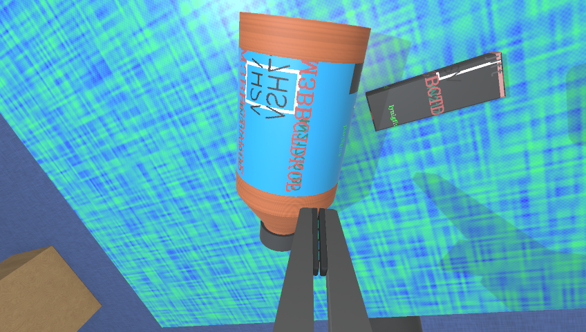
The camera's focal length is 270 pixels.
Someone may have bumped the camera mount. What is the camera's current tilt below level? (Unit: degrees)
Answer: 61
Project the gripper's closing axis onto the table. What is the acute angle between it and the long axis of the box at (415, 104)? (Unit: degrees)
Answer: 24
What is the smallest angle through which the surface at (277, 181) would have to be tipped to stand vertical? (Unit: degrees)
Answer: 86
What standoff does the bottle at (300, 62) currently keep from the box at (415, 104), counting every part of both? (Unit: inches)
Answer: 0.4
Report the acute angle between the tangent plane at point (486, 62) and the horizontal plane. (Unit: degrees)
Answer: 1
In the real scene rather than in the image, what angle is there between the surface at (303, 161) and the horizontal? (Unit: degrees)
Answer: 25
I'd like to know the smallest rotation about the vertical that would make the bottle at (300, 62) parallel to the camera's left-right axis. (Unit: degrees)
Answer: 83
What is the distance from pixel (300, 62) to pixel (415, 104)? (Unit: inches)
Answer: 3.2
